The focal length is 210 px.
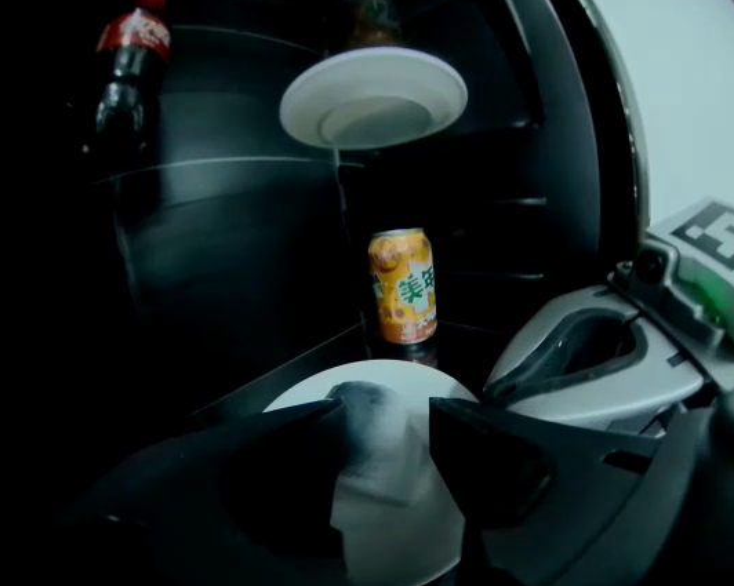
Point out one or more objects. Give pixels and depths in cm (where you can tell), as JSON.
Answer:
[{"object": "spare white dish", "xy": [374, 99]}, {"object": "cola bottle", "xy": [129, 58]}, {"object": "orange can", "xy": [403, 286], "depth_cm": 18.9}, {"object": "fridge", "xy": [217, 170], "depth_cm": 18.6}]

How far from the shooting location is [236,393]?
8.01 inches

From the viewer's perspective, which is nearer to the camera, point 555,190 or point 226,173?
point 555,190

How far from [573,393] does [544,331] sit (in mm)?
42

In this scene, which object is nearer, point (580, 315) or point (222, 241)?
point (580, 315)

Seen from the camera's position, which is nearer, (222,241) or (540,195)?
(540,195)

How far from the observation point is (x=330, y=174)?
0.927 ft

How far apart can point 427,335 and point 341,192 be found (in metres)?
0.238

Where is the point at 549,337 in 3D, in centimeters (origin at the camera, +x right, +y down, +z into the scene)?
(9.7, 2.3, 8.6)

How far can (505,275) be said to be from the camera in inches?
7.31

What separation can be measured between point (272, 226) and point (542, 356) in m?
0.282

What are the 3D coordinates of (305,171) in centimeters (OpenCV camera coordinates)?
(-8.5, -16.3, 25.8)

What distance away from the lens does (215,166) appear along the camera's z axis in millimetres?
184

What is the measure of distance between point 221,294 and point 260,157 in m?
0.164

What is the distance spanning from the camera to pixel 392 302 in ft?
0.652

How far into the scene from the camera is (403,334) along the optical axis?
0.677ft

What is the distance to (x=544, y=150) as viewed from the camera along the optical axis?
124mm

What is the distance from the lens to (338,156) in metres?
0.279
